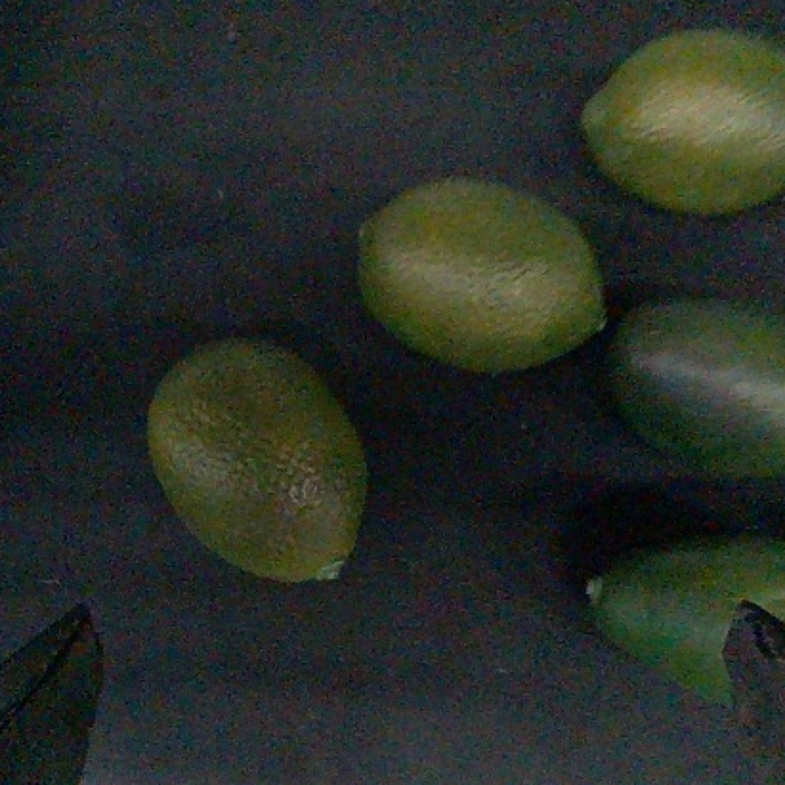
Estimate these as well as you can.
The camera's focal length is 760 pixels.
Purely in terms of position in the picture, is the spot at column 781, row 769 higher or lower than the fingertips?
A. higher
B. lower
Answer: B
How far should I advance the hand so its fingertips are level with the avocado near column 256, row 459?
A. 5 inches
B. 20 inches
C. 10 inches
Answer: A
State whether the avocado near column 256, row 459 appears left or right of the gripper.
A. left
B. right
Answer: A
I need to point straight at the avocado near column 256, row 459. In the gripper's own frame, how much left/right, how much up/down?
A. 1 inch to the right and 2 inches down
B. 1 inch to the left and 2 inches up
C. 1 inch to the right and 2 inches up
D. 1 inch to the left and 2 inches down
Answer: D
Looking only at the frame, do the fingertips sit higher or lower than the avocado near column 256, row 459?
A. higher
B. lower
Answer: B
